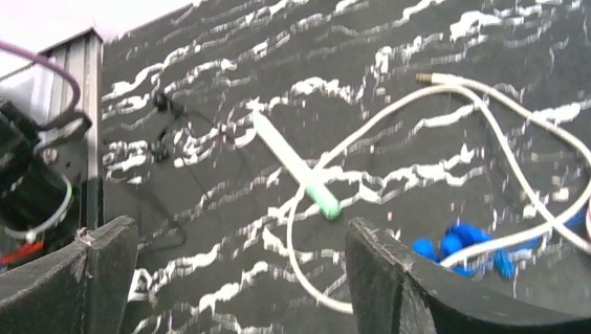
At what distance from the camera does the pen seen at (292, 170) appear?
34.5 cm
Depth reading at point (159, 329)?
29.2 cm
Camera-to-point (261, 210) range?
33.4 cm
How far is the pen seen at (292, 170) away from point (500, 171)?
14.1 cm
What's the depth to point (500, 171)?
30.5 cm
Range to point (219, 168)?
37.4 cm
